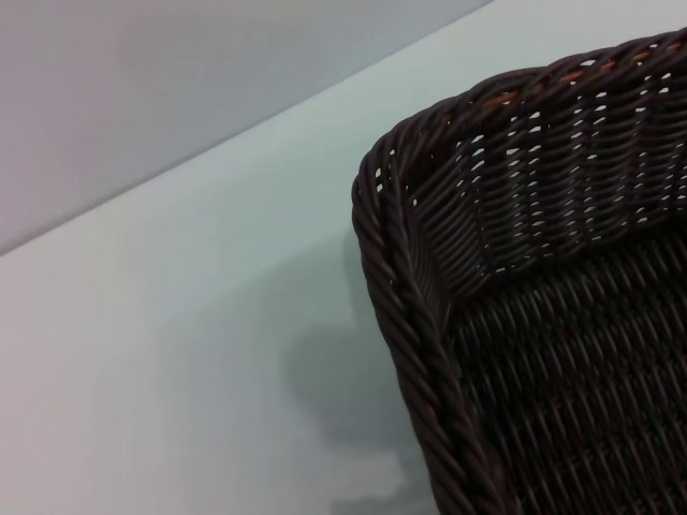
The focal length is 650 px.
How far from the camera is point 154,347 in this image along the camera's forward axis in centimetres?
34.7

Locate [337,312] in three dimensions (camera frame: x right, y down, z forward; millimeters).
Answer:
(1, 28, 343)

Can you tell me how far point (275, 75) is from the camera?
370 millimetres

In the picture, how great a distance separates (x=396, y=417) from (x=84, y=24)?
226 mm

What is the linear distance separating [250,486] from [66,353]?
0.127m

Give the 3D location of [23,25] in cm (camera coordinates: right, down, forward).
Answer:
(-12.8, -9.7, 27.1)

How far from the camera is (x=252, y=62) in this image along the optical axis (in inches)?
13.86

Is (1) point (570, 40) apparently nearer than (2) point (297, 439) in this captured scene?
No

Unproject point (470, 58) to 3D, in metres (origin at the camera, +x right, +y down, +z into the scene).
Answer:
(0.082, -0.124, 0.404)

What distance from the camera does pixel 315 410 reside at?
12.60 inches

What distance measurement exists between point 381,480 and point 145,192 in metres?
0.214

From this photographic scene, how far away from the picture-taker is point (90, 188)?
1.207 ft

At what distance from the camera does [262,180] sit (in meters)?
0.385

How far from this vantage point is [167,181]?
39.1 centimetres

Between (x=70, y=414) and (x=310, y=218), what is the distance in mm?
162

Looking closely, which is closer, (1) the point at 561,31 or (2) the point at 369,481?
(2) the point at 369,481

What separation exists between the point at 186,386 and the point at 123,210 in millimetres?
118

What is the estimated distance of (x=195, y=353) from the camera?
1.121ft

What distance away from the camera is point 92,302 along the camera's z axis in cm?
36.5

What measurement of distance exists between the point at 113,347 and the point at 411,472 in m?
0.169
